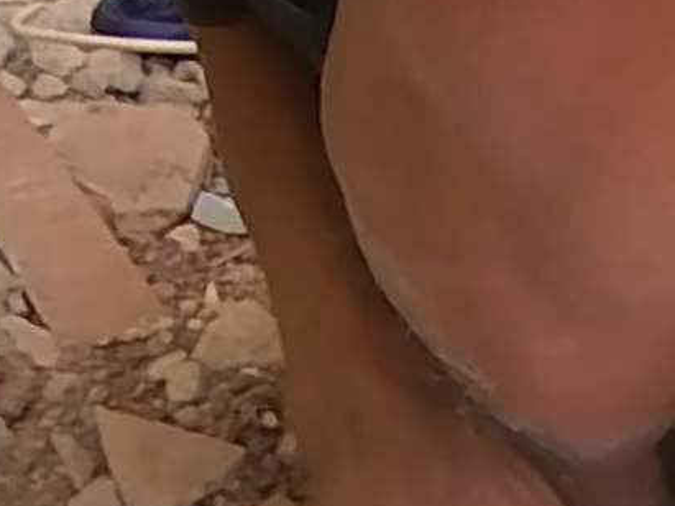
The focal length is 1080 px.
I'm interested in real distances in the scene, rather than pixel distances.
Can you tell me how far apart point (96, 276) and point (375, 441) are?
0.381 m

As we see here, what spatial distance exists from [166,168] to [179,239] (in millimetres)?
58

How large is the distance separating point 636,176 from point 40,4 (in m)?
0.825

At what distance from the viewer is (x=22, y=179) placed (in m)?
0.688

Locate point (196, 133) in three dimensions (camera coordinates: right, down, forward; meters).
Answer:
(-0.098, -0.083, 0.749)

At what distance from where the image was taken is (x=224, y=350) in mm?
593

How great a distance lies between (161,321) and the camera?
619 mm

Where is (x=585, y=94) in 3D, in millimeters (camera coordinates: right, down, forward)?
(26, -17, 113)

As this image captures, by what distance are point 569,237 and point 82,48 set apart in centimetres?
74.0

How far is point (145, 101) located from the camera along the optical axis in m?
0.806

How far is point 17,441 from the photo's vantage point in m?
0.551

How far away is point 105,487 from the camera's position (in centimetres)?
51.3

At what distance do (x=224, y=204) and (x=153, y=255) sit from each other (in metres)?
0.059

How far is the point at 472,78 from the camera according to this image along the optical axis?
11.8 cm

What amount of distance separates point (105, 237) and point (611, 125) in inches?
22.63

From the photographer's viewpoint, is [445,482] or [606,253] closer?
[606,253]

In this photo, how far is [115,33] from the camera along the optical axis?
31.50 inches

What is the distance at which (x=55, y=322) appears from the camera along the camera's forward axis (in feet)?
1.993

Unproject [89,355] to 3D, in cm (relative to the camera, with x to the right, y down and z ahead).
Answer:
(-13.5, 5.5, 60.0)
